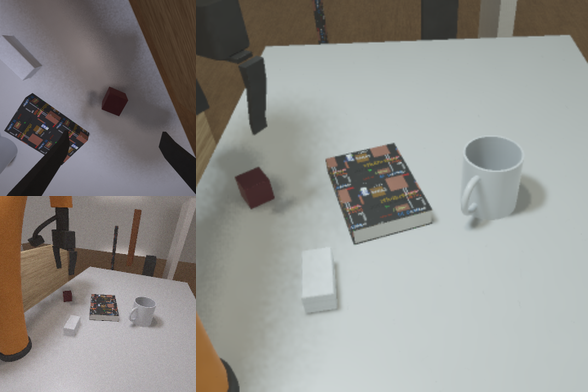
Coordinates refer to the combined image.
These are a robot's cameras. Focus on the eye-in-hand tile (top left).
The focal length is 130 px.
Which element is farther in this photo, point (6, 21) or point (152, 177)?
point (152, 177)

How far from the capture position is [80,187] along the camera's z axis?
421mm

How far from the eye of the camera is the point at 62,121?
29.4 centimetres

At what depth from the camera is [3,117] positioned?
32.9 cm

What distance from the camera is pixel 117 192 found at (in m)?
0.421

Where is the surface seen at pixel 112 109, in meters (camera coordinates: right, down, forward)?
(0.029, 0.022, 0.257)

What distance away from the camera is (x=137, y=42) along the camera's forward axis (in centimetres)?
24.3

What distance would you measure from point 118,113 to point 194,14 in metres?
0.425

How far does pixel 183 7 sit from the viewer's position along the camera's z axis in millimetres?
435

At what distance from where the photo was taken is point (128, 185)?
0.404 meters

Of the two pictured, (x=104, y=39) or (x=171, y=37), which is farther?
(x=171, y=37)

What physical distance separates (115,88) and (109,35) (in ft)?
0.349

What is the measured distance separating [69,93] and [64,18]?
147 millimetres

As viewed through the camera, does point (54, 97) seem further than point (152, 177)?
No

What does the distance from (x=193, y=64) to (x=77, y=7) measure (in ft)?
1.818

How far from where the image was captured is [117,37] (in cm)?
24.2

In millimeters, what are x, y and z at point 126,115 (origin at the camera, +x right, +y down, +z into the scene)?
(68, 41, 306)
